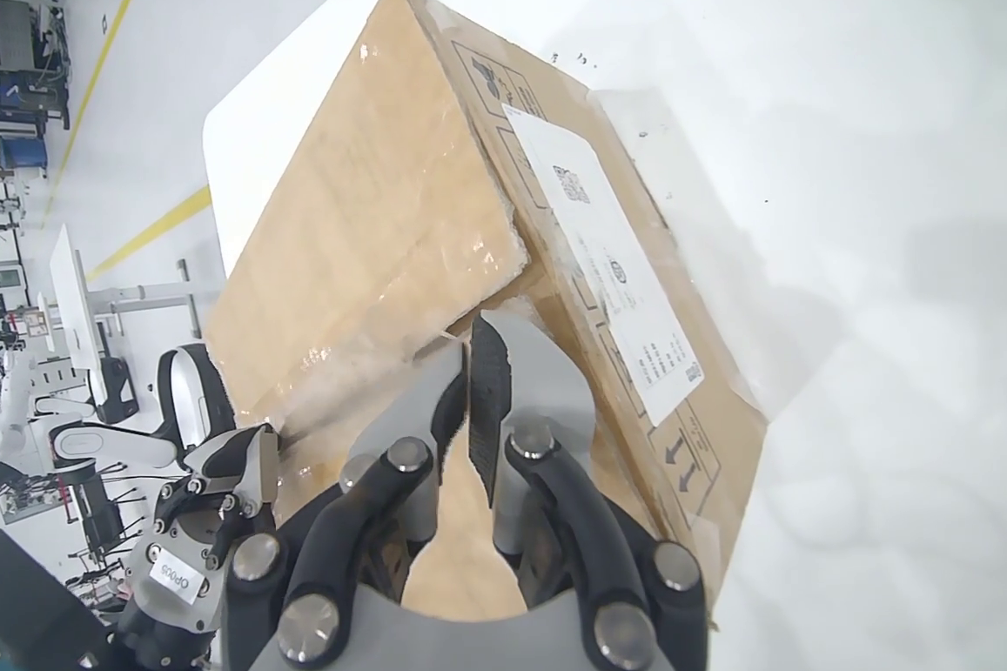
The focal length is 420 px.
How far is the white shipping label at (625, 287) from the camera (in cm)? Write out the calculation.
True size: about 12.8 cm
Opposite edges: (547, 121), (680, 403)
Apparent size = sqrt((680 - 547)^2 + (403 - 121)^2) = 312 px
Distance = focal length * true size / apparent size = 420 * 12.8 / 312 = 17.2 cm
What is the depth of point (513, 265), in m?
0.117
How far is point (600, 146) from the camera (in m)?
0.215
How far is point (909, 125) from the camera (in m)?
0.171
